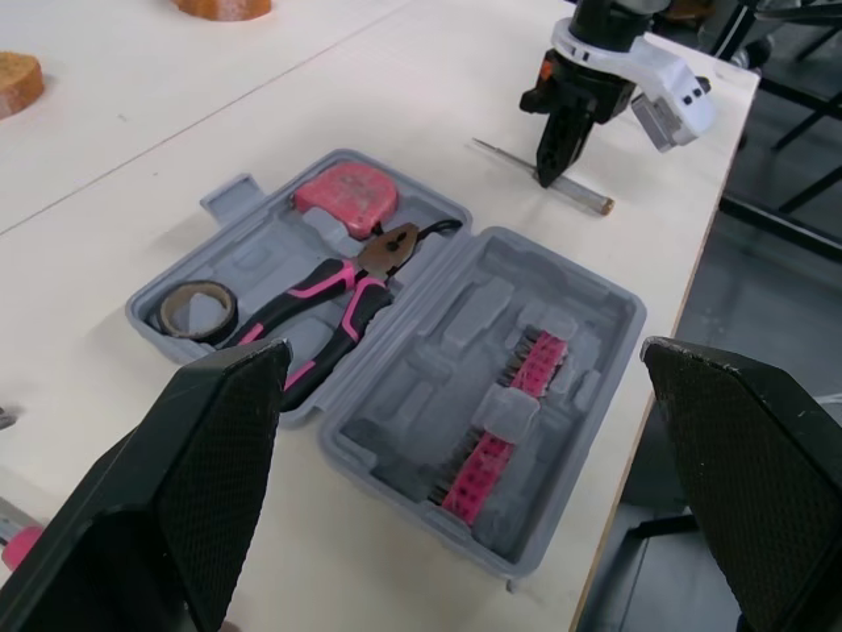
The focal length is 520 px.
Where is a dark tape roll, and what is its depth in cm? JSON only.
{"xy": [176, 296], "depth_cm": 29.5}
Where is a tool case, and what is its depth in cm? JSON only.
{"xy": [404, 395], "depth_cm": 27.9}
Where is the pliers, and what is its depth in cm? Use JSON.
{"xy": [363, 273], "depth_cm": 32.3}
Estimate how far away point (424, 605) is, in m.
0.226
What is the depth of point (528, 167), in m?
0.440
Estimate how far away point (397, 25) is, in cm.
56.9
